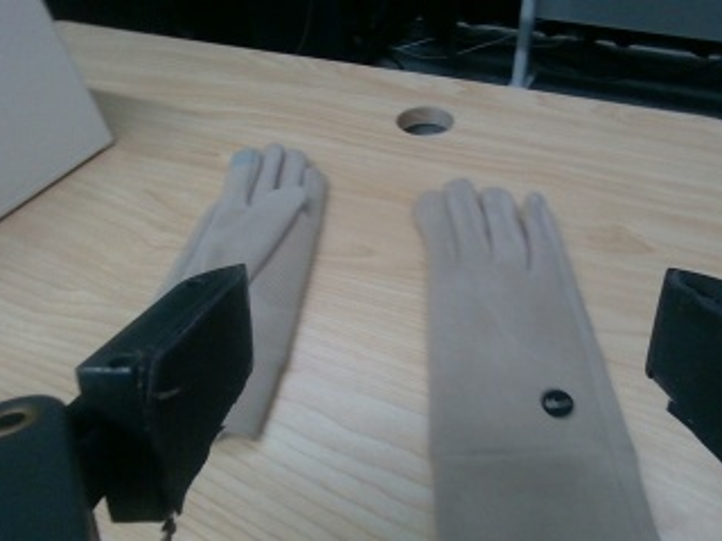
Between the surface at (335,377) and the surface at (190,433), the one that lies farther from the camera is the surface at (335,377).
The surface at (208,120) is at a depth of 449 millimetres.
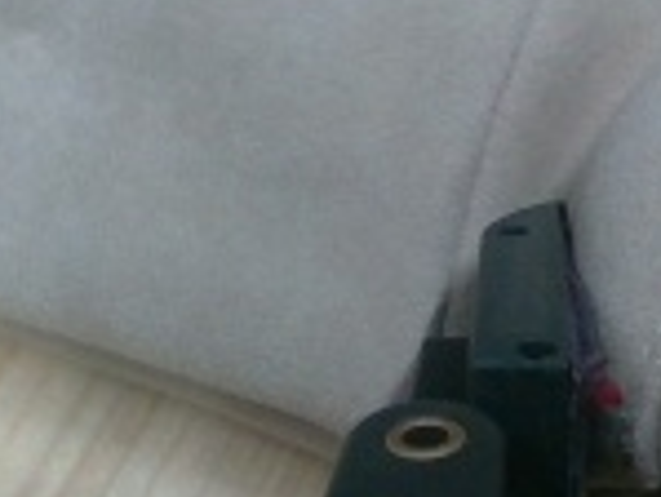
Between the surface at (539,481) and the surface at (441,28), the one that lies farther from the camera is the surface at (441,28).
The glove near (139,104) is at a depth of 119 millimetres.
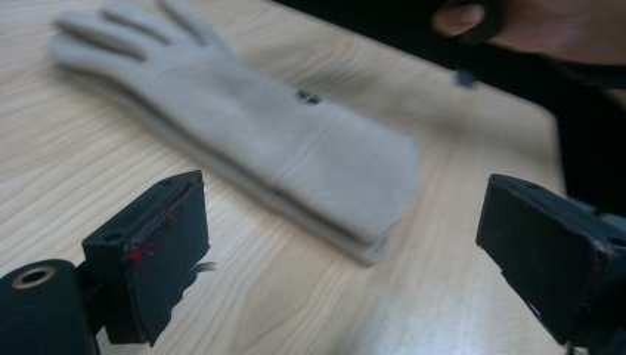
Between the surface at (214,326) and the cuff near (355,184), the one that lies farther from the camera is the cuff near (355,184).
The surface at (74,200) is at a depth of 146 millimetres.
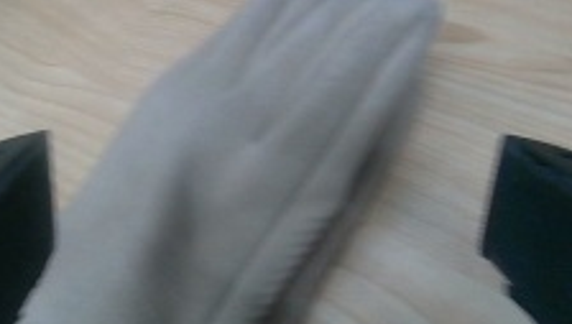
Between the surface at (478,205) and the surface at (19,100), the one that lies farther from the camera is the surface at (19,100).
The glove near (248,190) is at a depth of 180 millimetres.
